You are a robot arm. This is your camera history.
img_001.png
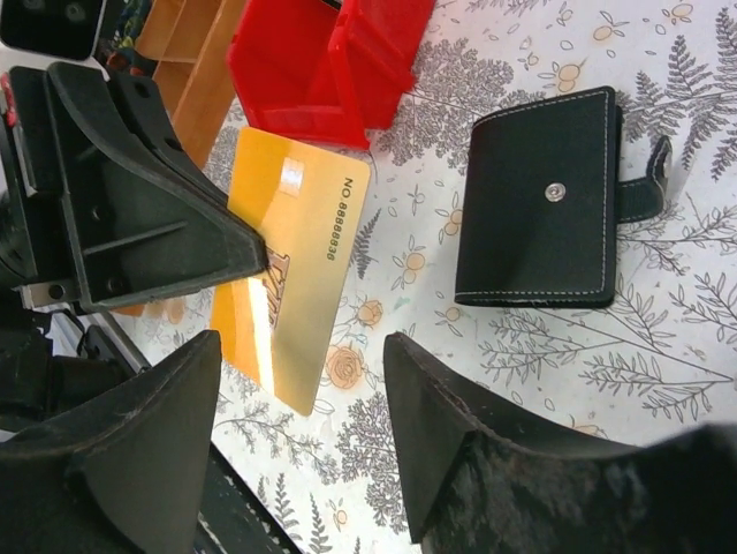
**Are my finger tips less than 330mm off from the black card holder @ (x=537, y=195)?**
yes

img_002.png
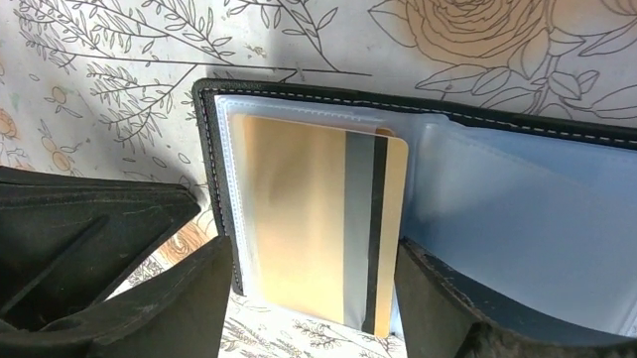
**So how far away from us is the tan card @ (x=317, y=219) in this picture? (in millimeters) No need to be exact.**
146

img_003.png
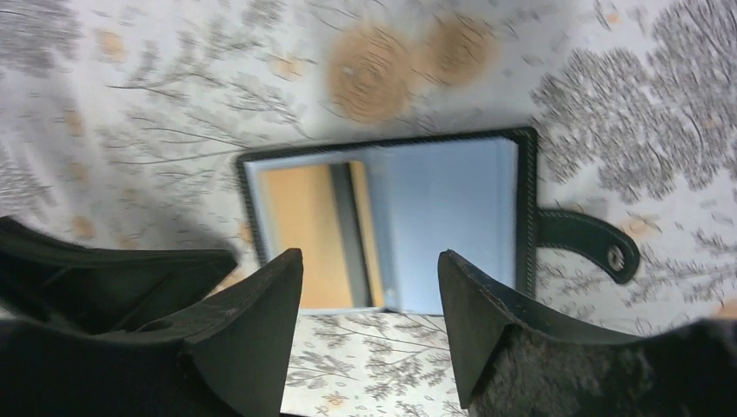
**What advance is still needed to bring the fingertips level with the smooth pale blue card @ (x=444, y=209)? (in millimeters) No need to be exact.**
42

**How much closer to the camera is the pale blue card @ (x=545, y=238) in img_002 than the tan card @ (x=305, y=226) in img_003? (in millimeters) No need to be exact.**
86

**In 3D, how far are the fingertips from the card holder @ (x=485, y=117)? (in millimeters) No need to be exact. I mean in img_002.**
70

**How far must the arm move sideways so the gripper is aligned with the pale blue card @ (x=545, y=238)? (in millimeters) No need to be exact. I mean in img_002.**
66 right

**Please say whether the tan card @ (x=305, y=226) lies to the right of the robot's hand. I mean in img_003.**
no

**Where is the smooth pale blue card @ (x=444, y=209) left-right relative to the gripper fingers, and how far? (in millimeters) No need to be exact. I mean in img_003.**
37 right

